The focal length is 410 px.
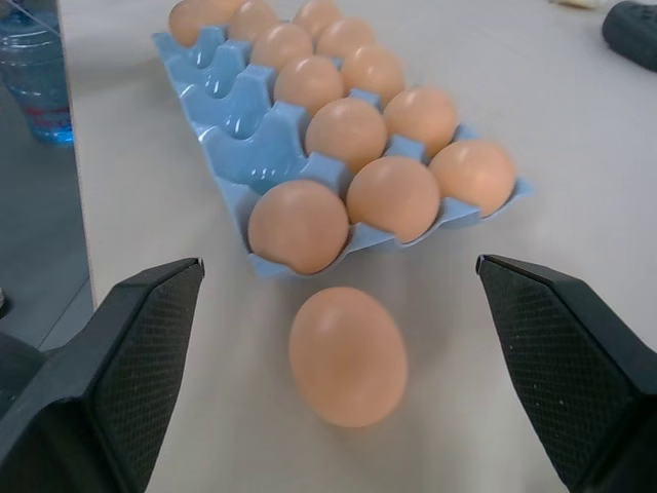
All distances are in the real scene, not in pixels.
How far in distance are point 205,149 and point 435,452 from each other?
15.6 cm

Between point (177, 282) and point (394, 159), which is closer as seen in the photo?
point (177, 282)

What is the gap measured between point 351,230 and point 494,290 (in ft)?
0.251

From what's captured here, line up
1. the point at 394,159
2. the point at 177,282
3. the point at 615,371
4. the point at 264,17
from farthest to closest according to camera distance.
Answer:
the point at 264,17 → the point at 394,159 → the point at 177,282 → the point at 615,371

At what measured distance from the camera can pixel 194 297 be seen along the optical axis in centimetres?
9.8

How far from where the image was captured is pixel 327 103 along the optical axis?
0.219m

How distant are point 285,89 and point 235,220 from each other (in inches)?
3.61

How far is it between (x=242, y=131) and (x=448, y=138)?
0.111m

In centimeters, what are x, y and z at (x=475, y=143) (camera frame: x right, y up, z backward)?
(7.0, 4.7, -18.6)

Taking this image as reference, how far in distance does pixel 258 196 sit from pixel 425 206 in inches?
2.80

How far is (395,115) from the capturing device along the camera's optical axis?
20.8 cm

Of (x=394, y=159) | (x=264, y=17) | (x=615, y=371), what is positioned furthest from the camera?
(x=264, y=17)

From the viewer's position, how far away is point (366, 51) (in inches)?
9.27

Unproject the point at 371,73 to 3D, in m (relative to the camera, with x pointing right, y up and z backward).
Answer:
(0.027, 0.098, -0.232)

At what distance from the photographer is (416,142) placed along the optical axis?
20.3 cm

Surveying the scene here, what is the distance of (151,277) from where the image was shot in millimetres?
80

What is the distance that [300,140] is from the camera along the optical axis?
0.658 ft

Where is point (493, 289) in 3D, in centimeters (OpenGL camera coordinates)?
(4.1, -1.1, -9.8)

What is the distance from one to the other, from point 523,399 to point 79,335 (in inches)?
3.28

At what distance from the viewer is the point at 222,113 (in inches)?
8.94

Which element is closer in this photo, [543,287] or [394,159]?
[543,287]

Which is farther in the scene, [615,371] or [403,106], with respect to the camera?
[403,106]

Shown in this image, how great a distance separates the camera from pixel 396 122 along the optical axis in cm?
20.7
